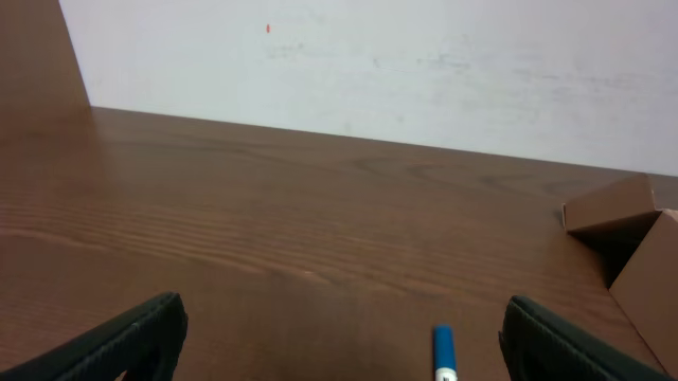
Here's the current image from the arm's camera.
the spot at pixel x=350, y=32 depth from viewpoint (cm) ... 53.9
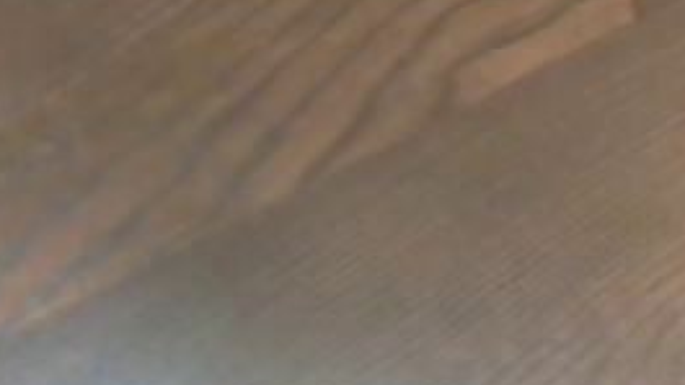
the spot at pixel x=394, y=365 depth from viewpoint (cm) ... 39.2
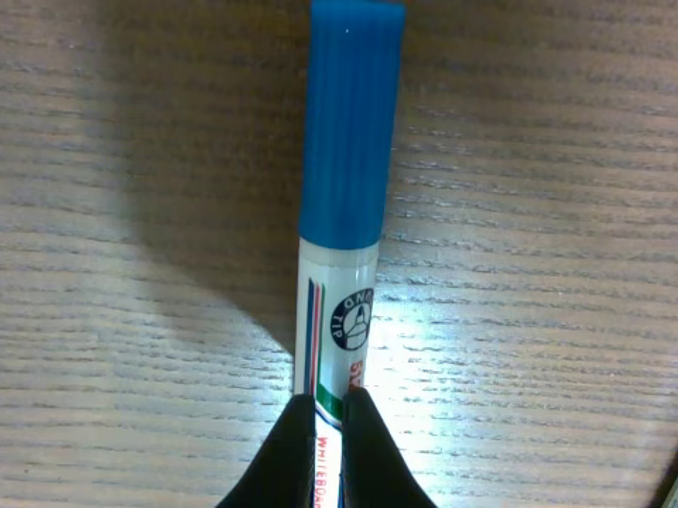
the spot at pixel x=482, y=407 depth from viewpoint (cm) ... 11.6
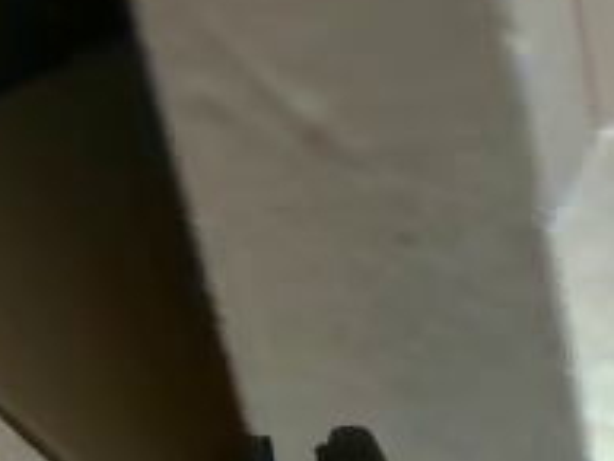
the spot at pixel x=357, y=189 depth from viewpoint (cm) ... 9.7
